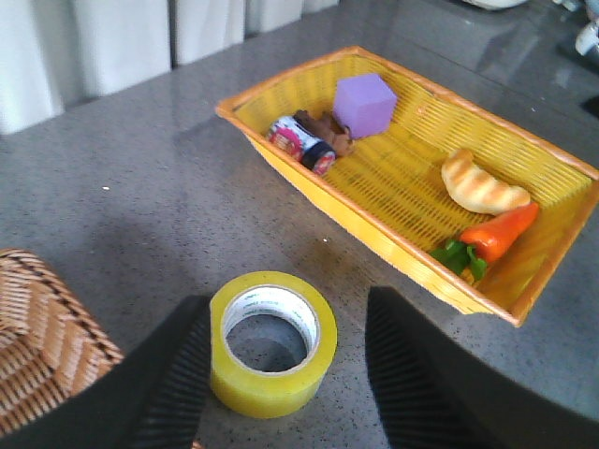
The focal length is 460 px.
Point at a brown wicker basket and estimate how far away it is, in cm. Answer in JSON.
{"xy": [57, 351], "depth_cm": 37.0}
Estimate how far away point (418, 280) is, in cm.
46.1
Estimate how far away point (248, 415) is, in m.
0.379
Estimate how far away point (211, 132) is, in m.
0.616
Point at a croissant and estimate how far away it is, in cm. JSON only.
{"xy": [474, 189], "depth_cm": 56.0}
